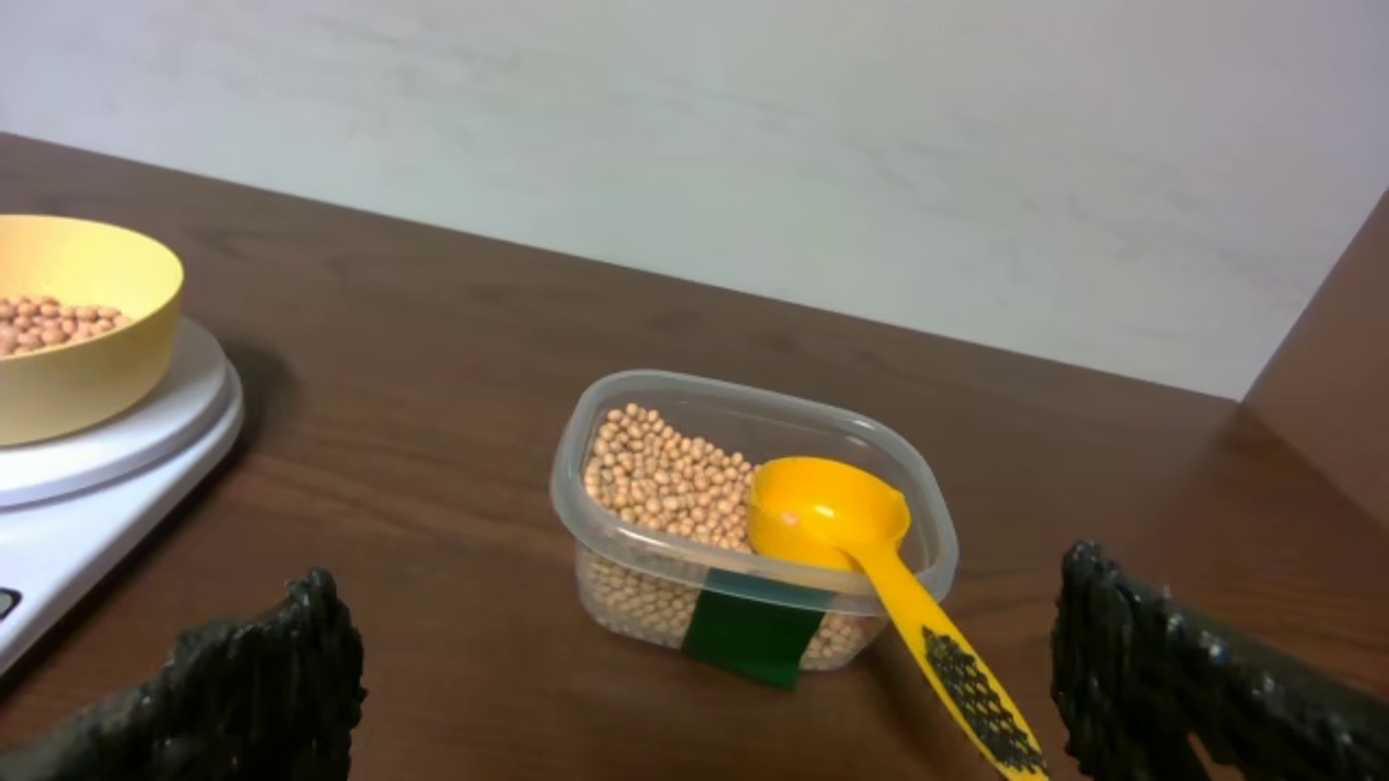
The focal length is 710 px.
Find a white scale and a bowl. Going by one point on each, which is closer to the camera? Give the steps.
White scale: at (98, 480), depth ≈ 26.2 cm
Bowl: at (79, 261), depth ≈ 30.6 cm
Comparison: 26.2 < 30.6
Closer to the camera: white scale
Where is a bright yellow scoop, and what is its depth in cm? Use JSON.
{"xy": [832, 517], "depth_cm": 28.5}
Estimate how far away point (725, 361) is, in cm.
51.4
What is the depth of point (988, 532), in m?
0.408
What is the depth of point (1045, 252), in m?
0.601
